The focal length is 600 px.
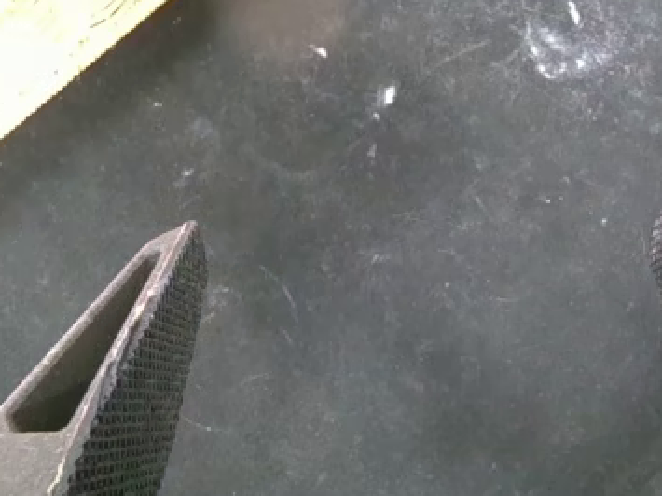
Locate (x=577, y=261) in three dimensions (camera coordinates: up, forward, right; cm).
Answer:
(-0.6, 26.6, 11.2)

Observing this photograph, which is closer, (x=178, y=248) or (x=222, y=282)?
(x=178, y=248)

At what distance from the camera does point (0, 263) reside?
0.258 metres

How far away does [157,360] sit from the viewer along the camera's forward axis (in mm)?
98

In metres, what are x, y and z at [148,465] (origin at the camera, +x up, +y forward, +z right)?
(-0.033, 0.093, -0.027)

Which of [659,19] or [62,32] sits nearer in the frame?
[62,32]

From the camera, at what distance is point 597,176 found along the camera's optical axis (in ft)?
0.889

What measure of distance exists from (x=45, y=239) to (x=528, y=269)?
0.681 feet

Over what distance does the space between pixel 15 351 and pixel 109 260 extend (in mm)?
52

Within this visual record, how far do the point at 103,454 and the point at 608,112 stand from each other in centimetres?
26.9

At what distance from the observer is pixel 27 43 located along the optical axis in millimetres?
232

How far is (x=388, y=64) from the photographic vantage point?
0.274m

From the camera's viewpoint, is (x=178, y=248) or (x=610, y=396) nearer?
(x=178, y=248)

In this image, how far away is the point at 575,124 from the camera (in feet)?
0.898

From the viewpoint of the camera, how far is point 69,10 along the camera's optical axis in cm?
23.6

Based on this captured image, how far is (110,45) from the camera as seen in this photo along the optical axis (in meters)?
0.270

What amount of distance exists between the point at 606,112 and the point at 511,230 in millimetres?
75

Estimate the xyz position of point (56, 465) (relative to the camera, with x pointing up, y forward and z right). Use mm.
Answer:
(-26, 73, -32)

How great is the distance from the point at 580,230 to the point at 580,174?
2.6 centimetres

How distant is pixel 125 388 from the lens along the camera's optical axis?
0.284ft

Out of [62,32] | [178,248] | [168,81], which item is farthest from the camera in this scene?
[168,81]

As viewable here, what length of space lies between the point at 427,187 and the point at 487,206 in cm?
2.8

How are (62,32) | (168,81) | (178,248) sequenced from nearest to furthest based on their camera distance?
(178,248) < (62,32) < (168,81)
